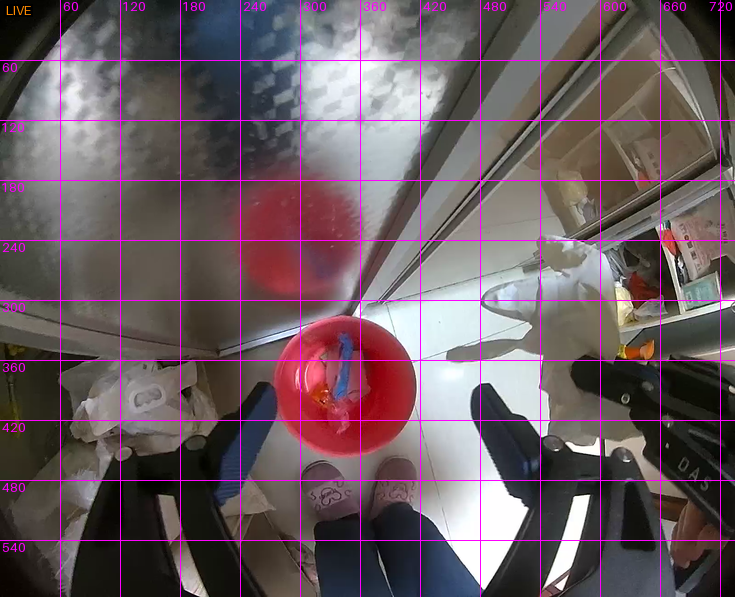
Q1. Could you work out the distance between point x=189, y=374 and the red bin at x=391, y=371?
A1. 0.369 meters

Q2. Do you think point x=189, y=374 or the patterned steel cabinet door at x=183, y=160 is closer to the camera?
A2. the patterned steel cabinet door at x=183, y=160

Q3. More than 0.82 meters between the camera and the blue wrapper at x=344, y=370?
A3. nope

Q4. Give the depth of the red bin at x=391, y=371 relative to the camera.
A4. 0.466 meters

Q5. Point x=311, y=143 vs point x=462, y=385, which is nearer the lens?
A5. point x=311, y=143

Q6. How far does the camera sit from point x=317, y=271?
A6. 0.267 meters

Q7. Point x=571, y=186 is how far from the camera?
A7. 0.209 meters

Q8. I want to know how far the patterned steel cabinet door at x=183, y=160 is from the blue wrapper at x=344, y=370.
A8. 0.464 meters

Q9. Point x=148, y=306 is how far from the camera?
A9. 0.187 meters

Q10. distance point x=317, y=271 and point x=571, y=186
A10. 0.274 meters

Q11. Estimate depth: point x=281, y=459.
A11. 0.545 meters

